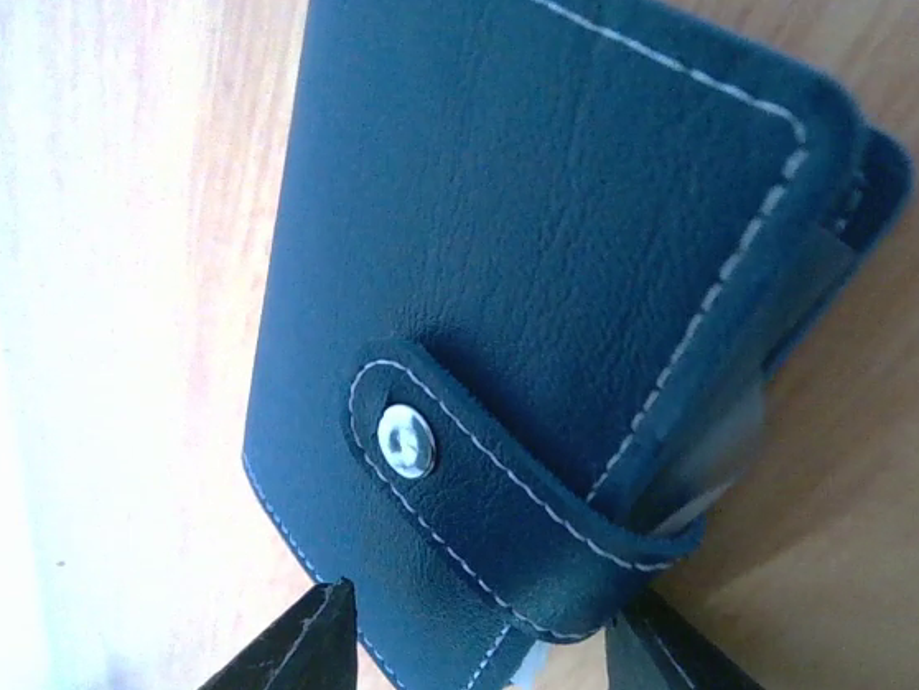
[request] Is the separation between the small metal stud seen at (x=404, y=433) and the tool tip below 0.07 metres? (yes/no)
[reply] Yes.
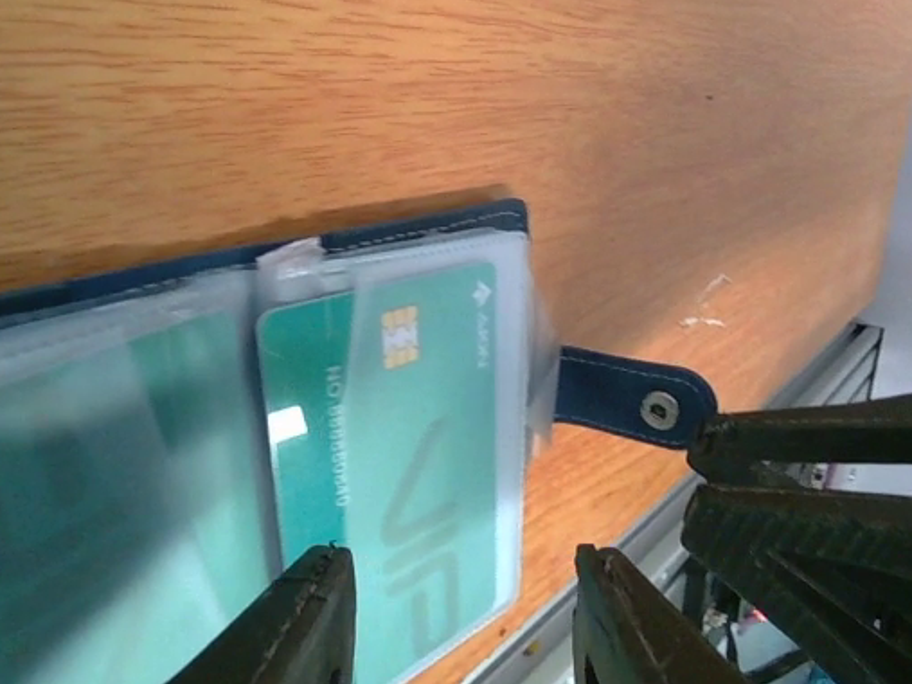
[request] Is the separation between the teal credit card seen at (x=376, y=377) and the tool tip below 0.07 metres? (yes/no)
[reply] Yes.
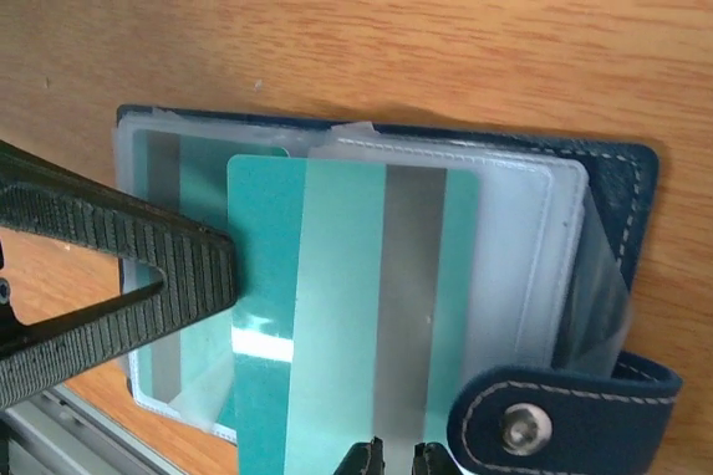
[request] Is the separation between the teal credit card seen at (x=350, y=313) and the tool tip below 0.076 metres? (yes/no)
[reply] Yes.
